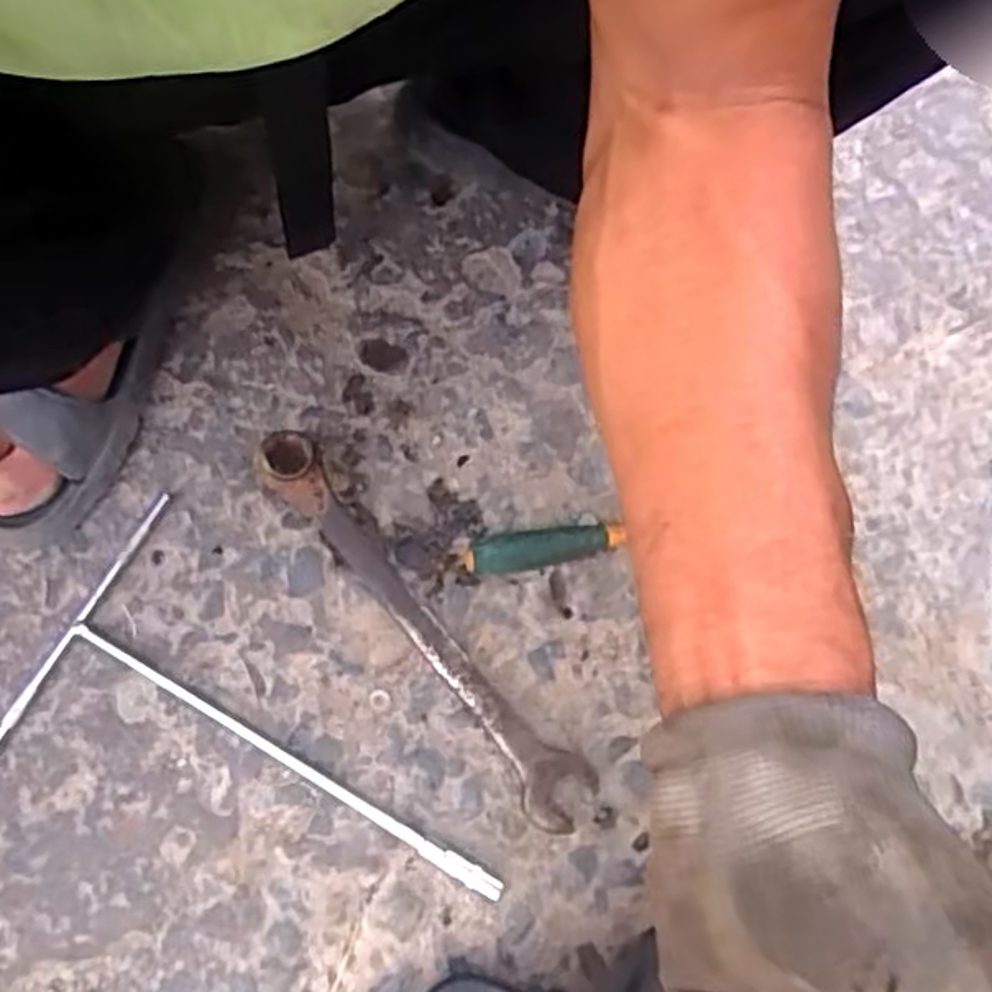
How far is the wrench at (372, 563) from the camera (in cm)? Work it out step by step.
Edge pixels: (257, 449), (572, 817)
Real size across the line of sight ≈ 27.7 cm
Size in pixels = √((572 - 257)² + (817 - 449)²) = 484 px
Focal length ≈ 940 px
Depth = focal length · real size / size in pixels = 940 · 27.7 / 484 = 53.8 cm
